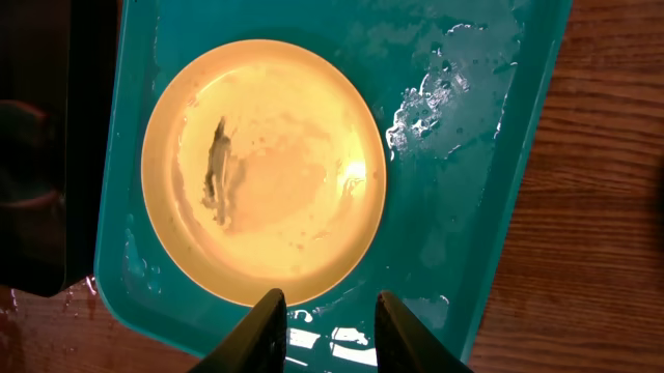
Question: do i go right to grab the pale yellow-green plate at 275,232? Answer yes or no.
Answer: No

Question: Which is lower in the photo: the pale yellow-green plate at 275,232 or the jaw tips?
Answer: The jaw tips

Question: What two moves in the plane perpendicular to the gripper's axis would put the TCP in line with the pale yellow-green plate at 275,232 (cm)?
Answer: Left: 4.1 centimetres, then down: 6.6 centimetres

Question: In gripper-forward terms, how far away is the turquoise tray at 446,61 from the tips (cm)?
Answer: Approx. 15.6 centimetres

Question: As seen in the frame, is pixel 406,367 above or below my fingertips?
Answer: Below

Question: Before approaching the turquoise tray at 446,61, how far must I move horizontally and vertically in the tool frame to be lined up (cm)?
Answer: Right: 7.4 centimetres, then up: 5.4 centimetres

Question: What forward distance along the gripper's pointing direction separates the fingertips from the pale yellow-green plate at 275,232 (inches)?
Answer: Approx. 5.6 inches

